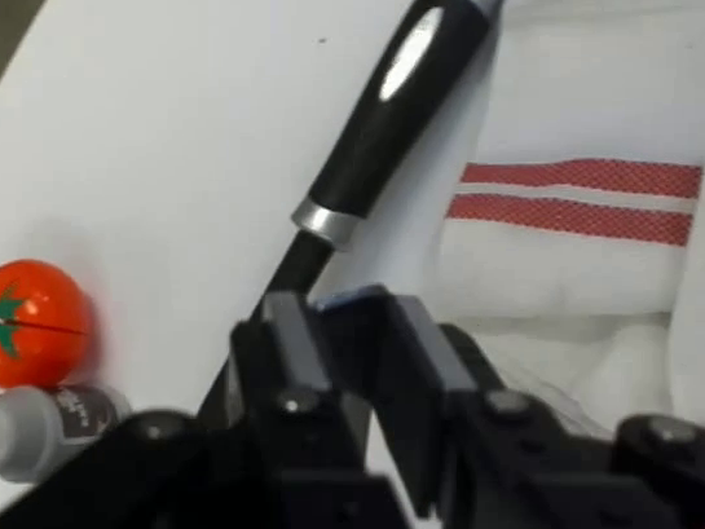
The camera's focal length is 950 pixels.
Need to know the nearer one: the spot at pixel 197,450 or the spot at pixel 54,53.
The spot at pixel 197,450.

The spot at pixel 355,516 from the spot at pixel 35,280, distance?
About 0.324 metres.

the depth at the spot at pixel 355,516?
About 0.099 metres.

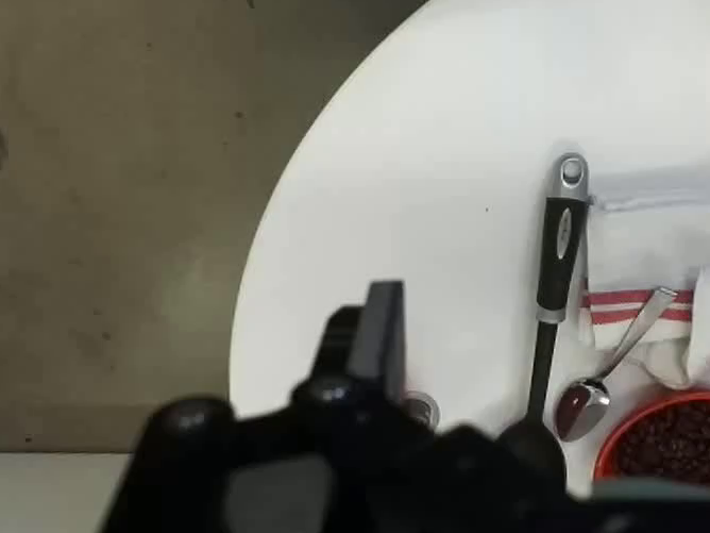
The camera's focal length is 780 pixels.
Need to know the nearer one: the spot at pixel 26,511 or the spot at pixel 518,392.
The spot at pixel 518,392.

The spot at pixel 217,23 from the spot at pixel 39,350, distance?
About 0.803 metres.

the depth at the spot at pixel 39,350?
About 1.737 metres.

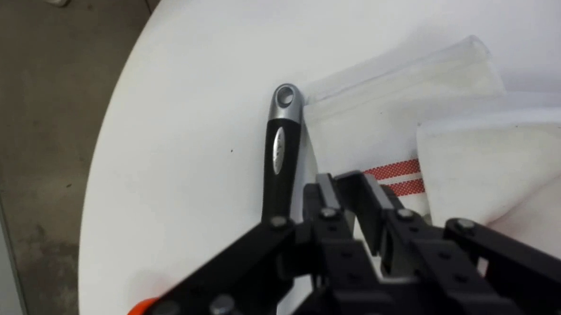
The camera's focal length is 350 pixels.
Need to know the nearer one: the spot at pixel 215,281 or the spot at pixel 292,70.
The spot at pixel 215,281.

The spot at pixel 154,177 from the spot at pixel 433,83, distance?
About 0.260 metres.

the depth at the spot at pixel 146,50?
About 0.341 metres.

